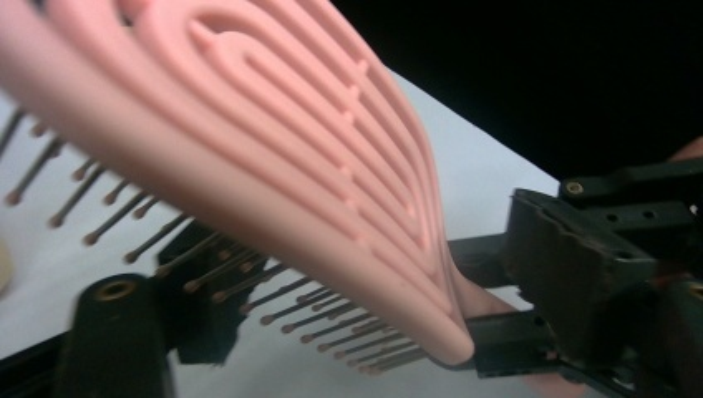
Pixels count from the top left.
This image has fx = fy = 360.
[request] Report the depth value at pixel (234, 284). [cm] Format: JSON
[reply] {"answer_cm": 9.9}
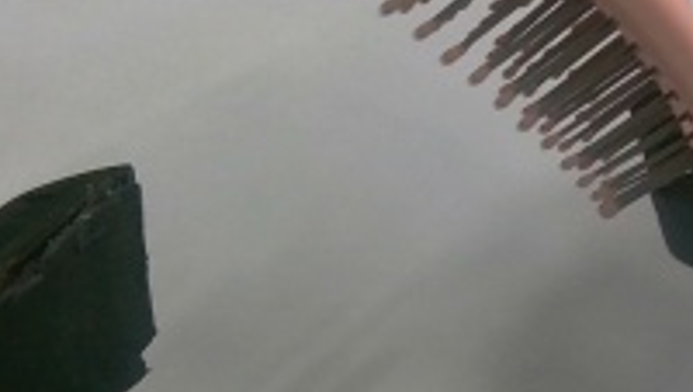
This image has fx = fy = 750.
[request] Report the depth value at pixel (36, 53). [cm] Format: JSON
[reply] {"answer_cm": 29.7}
